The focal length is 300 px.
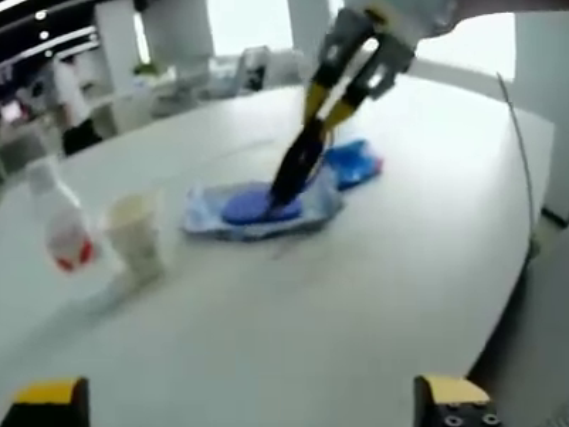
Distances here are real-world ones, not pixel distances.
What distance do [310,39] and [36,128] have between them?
264.6cm

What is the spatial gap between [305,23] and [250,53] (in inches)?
28.46

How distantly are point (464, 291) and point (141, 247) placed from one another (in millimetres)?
356

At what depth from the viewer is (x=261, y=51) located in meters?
2.589

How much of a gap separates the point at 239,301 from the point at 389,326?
0.150 m

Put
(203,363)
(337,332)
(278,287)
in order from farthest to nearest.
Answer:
1. (278,287)
2. (337,332)
3. (203,363)

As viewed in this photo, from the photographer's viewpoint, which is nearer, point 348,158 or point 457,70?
point 348,158

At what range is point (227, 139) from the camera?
0.730 metres

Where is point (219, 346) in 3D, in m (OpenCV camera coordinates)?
(-0.057, 0.118, 0.245)

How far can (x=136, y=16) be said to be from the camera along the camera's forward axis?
13.248 ft

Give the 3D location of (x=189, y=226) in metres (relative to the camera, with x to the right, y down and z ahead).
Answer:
(-0.124, 0.015, 0.381)

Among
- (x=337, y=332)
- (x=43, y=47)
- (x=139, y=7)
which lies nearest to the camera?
(x=337, y=332)

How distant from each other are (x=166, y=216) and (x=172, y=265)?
127 millimetres

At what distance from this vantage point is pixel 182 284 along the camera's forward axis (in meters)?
0.314

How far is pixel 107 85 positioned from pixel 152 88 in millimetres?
2342

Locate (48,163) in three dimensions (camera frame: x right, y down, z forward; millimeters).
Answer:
(-214, -56, 215)

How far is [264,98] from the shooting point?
1163 millimetres

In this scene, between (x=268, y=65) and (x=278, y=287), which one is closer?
(x=278, y=287)

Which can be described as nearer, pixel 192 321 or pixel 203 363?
pixel 203 363

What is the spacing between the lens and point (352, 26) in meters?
0.240

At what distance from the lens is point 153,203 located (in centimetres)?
30.7

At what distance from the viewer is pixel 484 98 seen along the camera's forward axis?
135.5 cm

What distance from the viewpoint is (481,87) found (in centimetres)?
178.0
